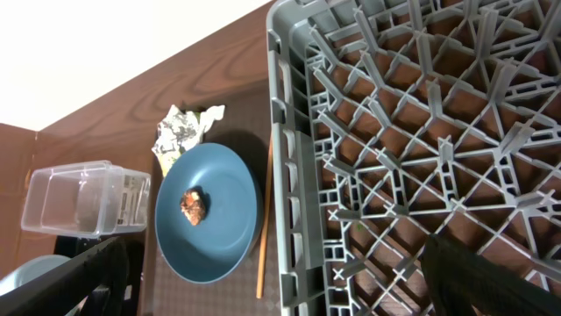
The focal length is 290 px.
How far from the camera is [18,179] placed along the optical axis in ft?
2.85

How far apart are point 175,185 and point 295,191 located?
247 millimetres

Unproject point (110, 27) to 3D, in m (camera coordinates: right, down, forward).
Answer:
(-0.316, -0.244, 0.534)

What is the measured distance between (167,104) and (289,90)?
1.111 feet

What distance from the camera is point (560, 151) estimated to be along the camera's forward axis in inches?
10.19

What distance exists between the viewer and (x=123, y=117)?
675 mm

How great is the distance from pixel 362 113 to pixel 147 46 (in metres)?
0.48

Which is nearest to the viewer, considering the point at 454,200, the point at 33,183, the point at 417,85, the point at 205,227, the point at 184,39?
the point at 454,200

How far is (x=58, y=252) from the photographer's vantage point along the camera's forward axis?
25.06 inches

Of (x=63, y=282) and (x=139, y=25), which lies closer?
(x=63, y=282)

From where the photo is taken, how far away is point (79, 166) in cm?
55.1

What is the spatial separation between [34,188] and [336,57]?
70.8 cm

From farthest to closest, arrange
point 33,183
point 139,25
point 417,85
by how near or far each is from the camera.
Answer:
1. point 33,183
2. point 139,25
3. point 417,85

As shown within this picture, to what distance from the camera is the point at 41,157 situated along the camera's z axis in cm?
87.7

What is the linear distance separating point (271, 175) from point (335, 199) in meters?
0.11

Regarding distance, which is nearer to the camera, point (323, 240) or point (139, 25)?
point (323, 240)

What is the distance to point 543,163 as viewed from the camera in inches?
10.00

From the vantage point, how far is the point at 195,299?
0.45m

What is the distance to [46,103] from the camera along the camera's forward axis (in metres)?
0.77

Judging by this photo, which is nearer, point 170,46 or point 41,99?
point 170,46

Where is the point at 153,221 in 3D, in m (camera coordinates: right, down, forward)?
(-0.235, 0.123, 0.537)

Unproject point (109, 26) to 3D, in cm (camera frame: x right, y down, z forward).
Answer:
(-31.8, -24.5, 53.2)

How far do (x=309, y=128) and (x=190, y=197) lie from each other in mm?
230
